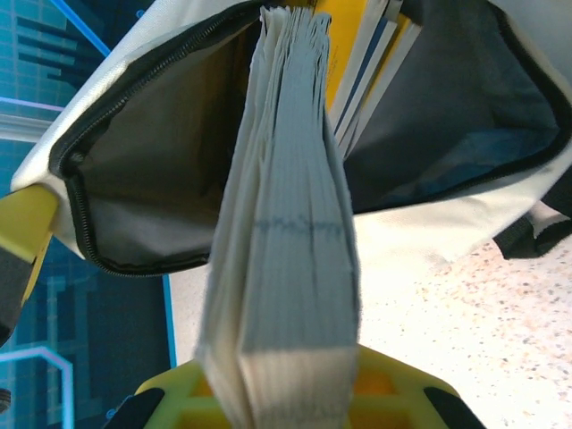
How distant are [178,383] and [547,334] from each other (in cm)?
25.2

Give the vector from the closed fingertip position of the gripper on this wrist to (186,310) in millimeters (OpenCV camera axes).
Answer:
(-217, 163, 651)

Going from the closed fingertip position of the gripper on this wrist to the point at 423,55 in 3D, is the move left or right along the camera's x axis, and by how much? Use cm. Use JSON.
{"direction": "right", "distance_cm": 8.6}

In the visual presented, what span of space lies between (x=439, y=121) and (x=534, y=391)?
0.190 m

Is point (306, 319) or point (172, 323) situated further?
point (172, 323)

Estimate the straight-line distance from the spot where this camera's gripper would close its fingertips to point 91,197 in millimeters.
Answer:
161

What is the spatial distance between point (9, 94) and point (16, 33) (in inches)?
7.37

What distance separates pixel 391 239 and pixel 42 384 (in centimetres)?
79.8

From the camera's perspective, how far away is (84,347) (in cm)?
76.7

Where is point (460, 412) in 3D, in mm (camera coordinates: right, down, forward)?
(28, 31, 55)

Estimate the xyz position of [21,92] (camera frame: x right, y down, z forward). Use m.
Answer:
(-0.556, -0.262, 0.723)

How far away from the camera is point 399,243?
266mm

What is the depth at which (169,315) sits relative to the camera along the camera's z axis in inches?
33.71

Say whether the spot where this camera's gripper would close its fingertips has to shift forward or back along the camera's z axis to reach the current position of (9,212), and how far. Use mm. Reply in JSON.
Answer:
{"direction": "forward", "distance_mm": 78}

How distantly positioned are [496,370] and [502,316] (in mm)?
39

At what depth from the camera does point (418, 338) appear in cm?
29.9

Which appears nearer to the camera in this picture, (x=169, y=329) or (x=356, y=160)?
(x=356, y=160)

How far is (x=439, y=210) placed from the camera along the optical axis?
23.6cm

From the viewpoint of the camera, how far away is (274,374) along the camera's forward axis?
0.168ft

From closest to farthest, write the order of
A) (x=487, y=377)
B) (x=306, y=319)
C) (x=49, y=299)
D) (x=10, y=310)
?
(x=306, y=319), (x=10, y=310), (x=487, y=377), (x=49, y=299)

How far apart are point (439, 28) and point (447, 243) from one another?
0.464 ft

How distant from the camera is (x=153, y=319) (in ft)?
2.827

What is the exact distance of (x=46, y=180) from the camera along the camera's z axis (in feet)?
0.604

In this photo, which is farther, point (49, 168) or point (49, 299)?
point (49, 299)

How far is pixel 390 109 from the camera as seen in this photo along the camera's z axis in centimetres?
24.9

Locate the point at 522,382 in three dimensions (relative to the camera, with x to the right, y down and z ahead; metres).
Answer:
(0.160, 0.112, 0.235)

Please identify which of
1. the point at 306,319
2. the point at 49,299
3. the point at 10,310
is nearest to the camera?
the point at 306,319
